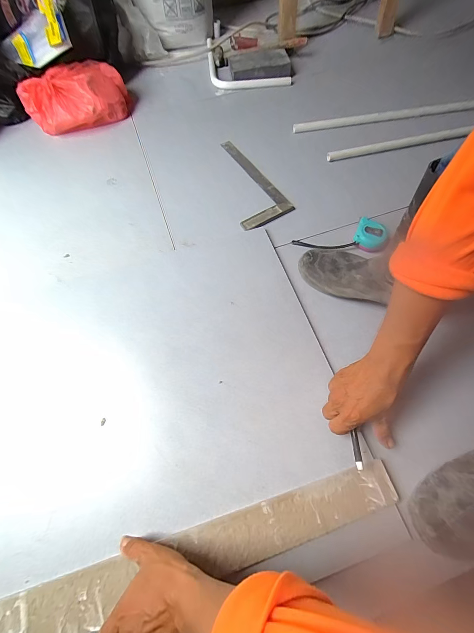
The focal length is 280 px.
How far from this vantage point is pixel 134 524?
40.6cm

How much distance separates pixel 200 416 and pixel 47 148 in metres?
0.85

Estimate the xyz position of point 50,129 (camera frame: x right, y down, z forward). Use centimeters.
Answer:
(-53.5, -53.5, 79.6)

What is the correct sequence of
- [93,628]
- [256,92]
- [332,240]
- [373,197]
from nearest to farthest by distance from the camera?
[93,628]
[332,240]
[373,197]
[256,92]

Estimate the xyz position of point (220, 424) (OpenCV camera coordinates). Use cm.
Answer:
(-2.7, 17.7, 45.9)

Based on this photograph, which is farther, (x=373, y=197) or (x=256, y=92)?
(x=256, y=92)

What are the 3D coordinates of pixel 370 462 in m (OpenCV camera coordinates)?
(0.206, 0.225, 0.429)

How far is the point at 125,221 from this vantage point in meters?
0.66

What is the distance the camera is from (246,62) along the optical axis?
86.4 centimetres

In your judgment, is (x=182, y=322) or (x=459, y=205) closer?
(x=459, y=205)

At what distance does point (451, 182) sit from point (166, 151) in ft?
2.52

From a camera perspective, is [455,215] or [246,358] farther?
[246,358]

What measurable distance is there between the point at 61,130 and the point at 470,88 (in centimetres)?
152.3

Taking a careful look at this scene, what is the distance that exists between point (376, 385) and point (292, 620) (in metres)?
0.27

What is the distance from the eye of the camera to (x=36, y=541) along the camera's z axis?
15.83 inches

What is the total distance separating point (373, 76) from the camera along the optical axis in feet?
3.17

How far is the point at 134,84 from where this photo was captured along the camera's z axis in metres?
0.93

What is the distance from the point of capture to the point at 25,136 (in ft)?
2.70

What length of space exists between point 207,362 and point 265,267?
236mm

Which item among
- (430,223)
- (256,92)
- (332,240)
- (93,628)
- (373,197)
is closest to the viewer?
(430,223)

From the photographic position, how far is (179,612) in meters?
0.28

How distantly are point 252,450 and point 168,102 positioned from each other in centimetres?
101.9

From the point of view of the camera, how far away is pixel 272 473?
432 millimetres
